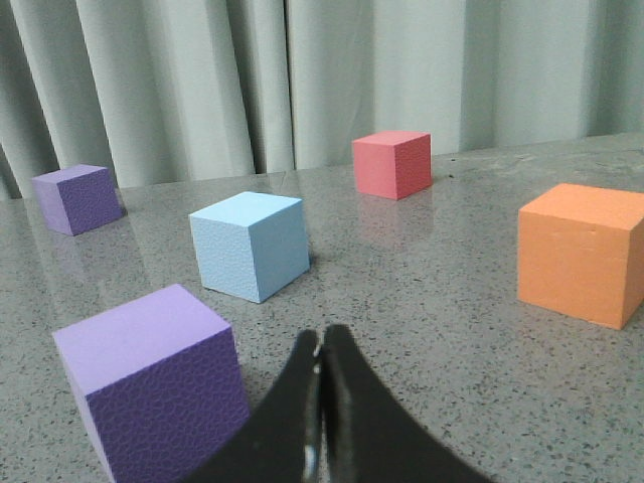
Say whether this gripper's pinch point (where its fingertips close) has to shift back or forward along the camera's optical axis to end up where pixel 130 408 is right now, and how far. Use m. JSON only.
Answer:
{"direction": "forward", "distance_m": 0.077}

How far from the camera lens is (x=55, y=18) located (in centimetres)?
65.5

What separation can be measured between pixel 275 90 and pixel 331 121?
0.089m

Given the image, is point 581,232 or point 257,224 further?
point 257,224

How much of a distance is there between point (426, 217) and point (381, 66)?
31.5cm

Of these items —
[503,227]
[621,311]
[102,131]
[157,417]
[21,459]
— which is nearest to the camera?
[157,417]

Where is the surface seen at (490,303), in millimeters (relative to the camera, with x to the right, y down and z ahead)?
(110, 47, 320)

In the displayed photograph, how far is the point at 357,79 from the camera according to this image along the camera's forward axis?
0.699 m

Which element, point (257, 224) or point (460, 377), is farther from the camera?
point (257, 224)

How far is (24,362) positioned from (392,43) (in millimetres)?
575

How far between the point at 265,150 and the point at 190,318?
500 millimetres

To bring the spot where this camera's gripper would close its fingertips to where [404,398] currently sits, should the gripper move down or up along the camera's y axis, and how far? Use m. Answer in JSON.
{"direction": "down", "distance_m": 0.052}

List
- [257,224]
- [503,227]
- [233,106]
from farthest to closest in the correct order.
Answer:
[233,106]
[503,227]
[257,224]

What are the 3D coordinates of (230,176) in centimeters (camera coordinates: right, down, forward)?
(-12.5, -7.6, 70.5)

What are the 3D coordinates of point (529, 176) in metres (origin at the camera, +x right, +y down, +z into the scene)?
(0.235, -0.059, 0.556)

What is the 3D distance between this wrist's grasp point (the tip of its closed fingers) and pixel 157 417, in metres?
0.117

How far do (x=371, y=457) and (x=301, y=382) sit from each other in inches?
0.96

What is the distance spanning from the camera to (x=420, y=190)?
0.548 metres

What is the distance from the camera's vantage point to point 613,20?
658 mm

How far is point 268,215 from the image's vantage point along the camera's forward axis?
0.349m

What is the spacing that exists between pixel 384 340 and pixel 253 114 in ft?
1.599

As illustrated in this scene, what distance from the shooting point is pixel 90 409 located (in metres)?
0.184

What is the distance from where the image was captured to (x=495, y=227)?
432mm

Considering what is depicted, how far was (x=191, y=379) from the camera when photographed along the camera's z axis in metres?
0.207

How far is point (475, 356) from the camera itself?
0.272m

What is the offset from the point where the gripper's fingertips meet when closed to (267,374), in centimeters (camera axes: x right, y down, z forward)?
(-3.2, 4.9, 16.2)
